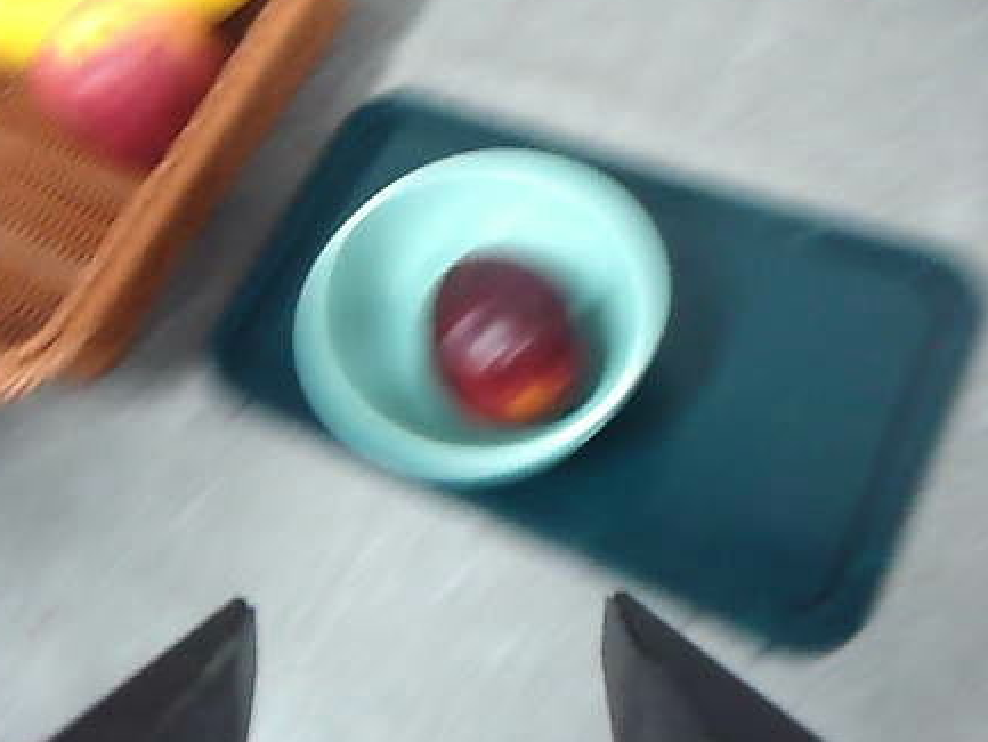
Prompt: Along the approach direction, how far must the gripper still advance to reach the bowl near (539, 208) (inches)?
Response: Still 10.6in.

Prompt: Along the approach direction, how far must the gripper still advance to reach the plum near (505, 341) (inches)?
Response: Still 8.6in.

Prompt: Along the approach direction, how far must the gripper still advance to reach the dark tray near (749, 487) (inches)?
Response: Still 8.5in.

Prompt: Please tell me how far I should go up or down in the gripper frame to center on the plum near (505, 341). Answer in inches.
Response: Move the gripper 1.5in down.

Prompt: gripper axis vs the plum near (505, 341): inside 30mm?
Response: no

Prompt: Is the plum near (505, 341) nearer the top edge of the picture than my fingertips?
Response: Yes.

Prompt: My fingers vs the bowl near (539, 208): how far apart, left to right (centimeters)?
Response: About 4.2cm right, I think.

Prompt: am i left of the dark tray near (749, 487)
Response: yes

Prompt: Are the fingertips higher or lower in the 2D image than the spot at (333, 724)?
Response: The fingertips are higher in the 2D image.

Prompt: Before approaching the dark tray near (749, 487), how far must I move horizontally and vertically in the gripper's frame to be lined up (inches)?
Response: It's 4.4in right and 3.6in down.

